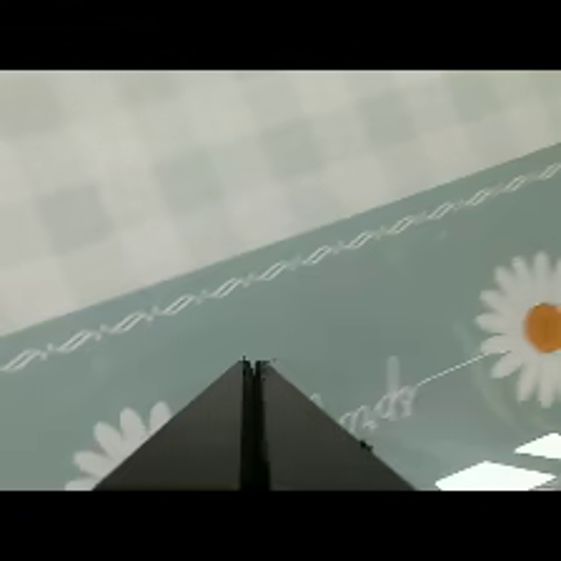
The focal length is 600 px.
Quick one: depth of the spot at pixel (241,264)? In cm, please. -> 39.6 cm
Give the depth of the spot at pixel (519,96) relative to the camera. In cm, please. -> 46.2 cm
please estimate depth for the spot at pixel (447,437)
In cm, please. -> 43.1 cm
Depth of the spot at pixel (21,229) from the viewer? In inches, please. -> 14.2 in
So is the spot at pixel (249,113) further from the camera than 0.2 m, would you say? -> Yep
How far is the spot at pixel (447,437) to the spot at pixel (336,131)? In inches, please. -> 9.1 in
